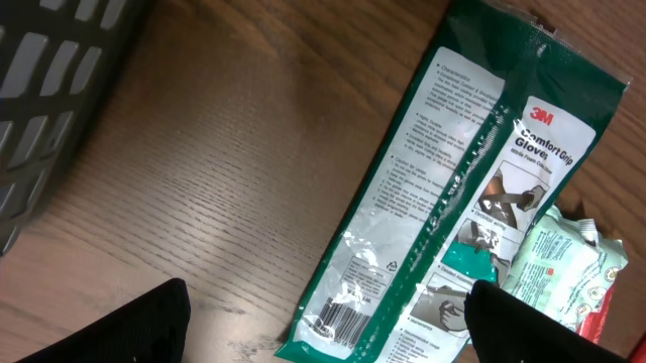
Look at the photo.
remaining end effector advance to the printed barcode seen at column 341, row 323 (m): 0.107
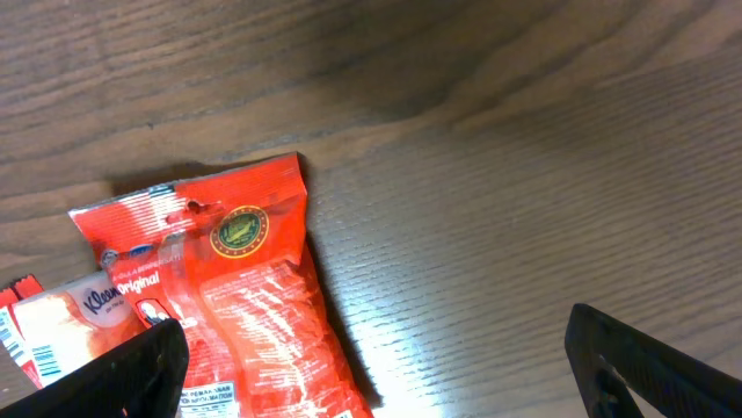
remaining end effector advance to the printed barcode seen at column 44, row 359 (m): 0.046
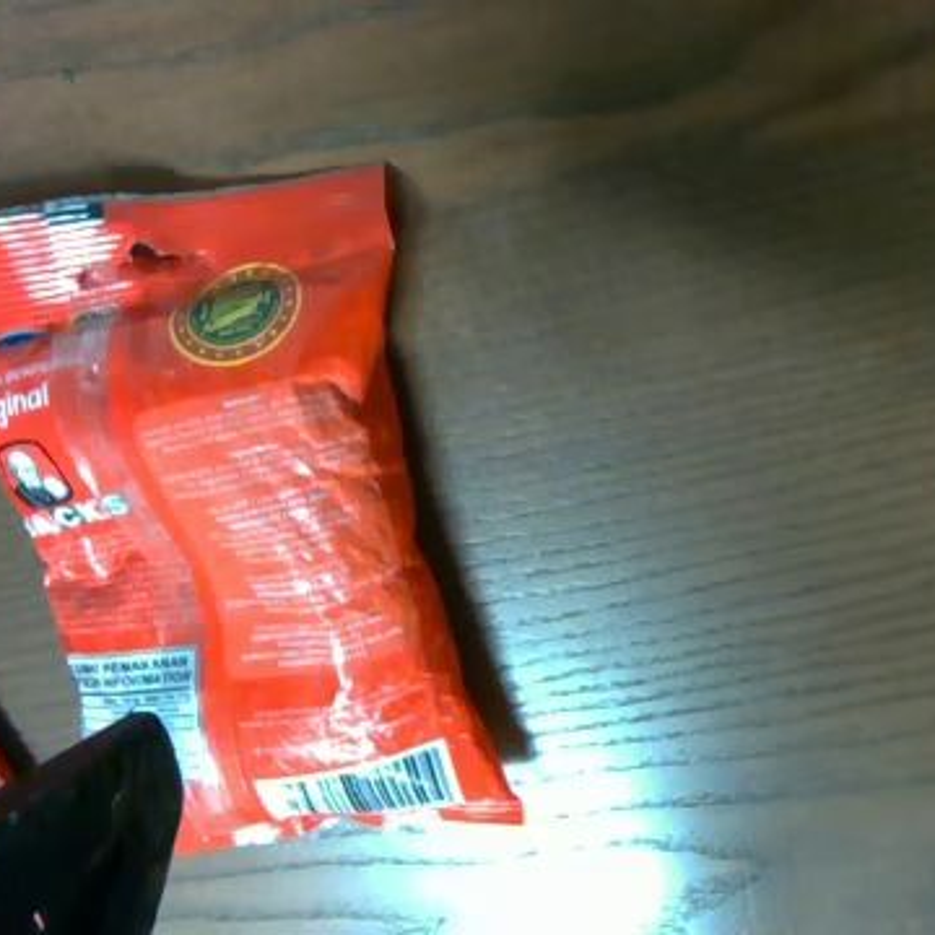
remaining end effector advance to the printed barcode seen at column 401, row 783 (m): 0.072
